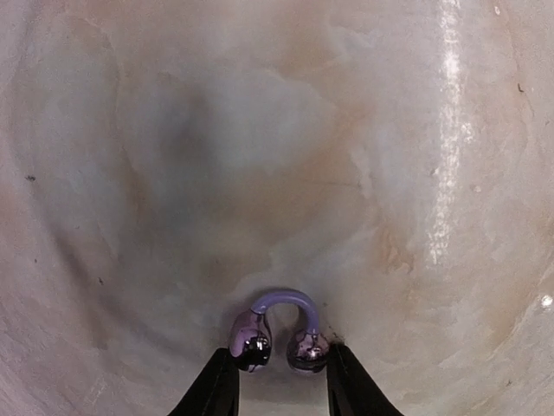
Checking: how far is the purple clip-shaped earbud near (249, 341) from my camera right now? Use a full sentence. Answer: The camera's distance to the purple clip-shaped earbud near (249, 341) comes out to 8.6 cm.
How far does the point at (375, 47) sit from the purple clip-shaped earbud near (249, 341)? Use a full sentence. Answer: A string stretched from the purple clip-shaped earbud near (249, 341) to the point at (375, 47) would measure 8.6 cm.
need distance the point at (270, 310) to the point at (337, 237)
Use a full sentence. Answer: A string stretched from the point at (270, 310) to the point at (337, 237) would measure 3.1 cm.
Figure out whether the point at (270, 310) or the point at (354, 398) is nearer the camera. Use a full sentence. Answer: Looking at the point at (354, 398) and the point at (270, 310), the camera sits closer to the point at (354, 398).
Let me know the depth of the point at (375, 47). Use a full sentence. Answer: The camera is separated from the point at (375, 47) by 6.1 cm.
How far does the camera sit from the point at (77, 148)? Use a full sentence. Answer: Relative to the camera, the point at (77, 148) sits at a depth of 7.7 cm.
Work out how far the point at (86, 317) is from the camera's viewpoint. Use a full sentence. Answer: Judging by eye, the point at (86, 317) is 10.4 cm from the camera.
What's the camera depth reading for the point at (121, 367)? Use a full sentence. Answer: In this image, the depth of the point at (121, 367) is roughly 11.3 cm.
